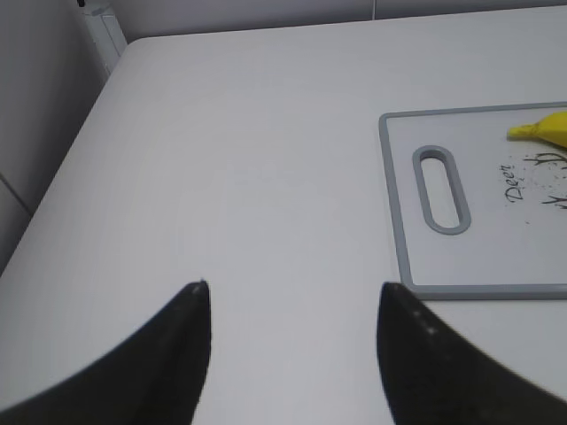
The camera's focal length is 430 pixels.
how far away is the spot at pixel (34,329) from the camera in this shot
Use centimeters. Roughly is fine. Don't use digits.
Thirty-seven centimetres.
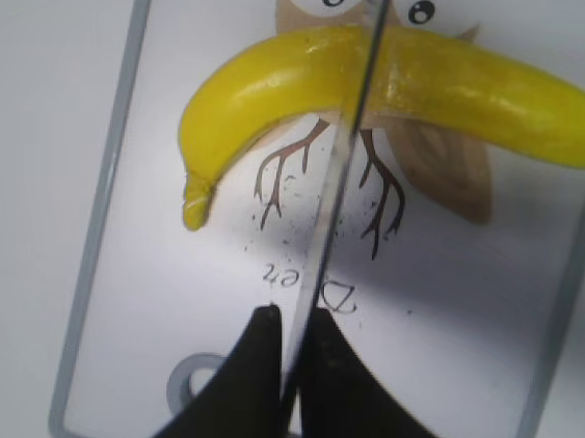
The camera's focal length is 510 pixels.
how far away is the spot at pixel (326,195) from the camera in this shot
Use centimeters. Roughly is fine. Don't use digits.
Twenty-three centimetres.
